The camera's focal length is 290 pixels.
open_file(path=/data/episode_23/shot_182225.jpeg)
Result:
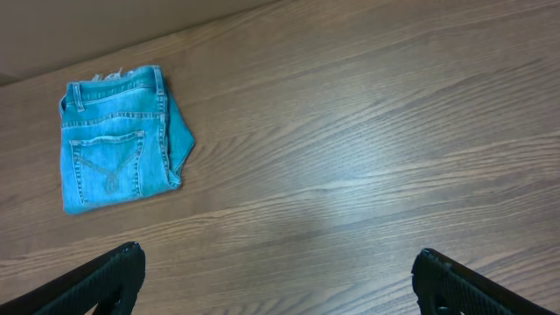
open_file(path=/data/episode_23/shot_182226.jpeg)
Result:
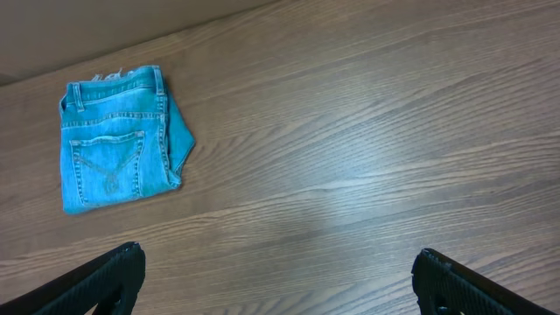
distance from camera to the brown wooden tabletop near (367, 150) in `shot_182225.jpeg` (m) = 0.483
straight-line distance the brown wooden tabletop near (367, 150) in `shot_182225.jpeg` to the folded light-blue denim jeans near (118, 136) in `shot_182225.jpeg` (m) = 0.433
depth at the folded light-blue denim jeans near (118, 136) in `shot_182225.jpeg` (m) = 0.496
